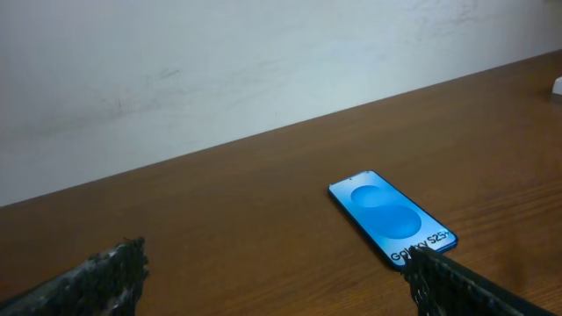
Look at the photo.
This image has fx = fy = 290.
Forward gap along the approach axis between gripper tips and the phone? In inches, please.
7.2 inches

Which way should the end effector shift to line up with the phone, left or right?
right

